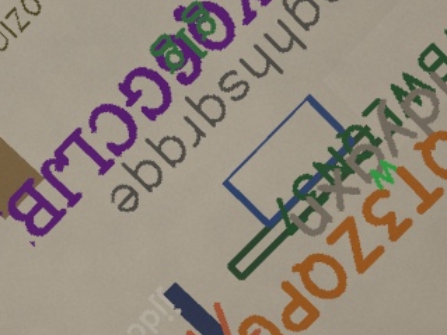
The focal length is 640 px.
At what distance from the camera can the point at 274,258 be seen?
0.547 ft

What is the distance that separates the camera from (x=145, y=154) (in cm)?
16.2

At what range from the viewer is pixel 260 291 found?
16.7 centimetres

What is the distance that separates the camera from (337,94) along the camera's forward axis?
0.16 m

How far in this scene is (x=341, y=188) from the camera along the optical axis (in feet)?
0.55

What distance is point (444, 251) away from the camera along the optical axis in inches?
6.70

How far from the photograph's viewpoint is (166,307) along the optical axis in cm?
16.5

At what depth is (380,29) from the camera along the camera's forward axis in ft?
0.54
